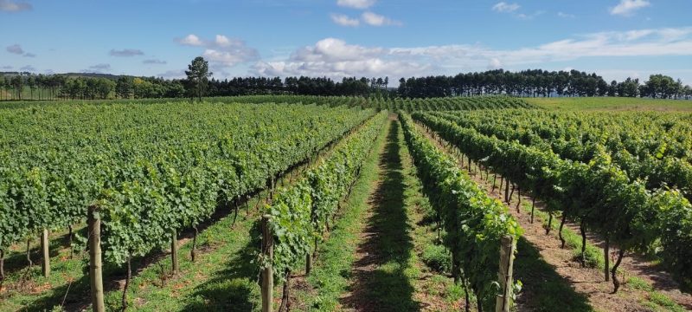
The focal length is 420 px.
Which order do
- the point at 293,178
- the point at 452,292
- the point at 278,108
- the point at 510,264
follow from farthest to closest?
the point at 278,108 > the point at 293,178 > the point at 452,292 > the point at 510,264

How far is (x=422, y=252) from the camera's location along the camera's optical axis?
40.4 ft

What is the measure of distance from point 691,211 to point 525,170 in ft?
25.6

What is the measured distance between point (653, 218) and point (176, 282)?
11.0 meters

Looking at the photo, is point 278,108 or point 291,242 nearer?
point 291,242

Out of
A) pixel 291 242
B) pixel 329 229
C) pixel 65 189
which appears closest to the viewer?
pixel 291 242

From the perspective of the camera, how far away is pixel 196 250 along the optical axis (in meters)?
12.7

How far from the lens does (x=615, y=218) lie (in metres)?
10.1

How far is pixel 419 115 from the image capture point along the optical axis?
68.8 meters

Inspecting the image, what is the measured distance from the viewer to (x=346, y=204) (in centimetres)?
1788

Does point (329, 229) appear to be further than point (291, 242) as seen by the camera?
Yes

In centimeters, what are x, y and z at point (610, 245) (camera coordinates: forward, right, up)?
(1328, 839, -284)

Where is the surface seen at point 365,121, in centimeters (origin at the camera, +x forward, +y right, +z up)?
(6500, 302, 531)

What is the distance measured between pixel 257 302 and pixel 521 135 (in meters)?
25.2

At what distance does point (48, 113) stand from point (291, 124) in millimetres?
27777

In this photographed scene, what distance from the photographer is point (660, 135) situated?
1168 inches

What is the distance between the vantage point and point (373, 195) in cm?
2002

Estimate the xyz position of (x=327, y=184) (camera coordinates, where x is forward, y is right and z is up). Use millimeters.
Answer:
(12672, -563, -852)

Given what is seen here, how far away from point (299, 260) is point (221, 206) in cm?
1001

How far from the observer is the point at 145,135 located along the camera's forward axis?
1117 inches

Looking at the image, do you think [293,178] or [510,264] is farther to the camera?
[293,178]

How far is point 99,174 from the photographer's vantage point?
14.1 meters

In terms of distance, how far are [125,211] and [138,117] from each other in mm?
40676
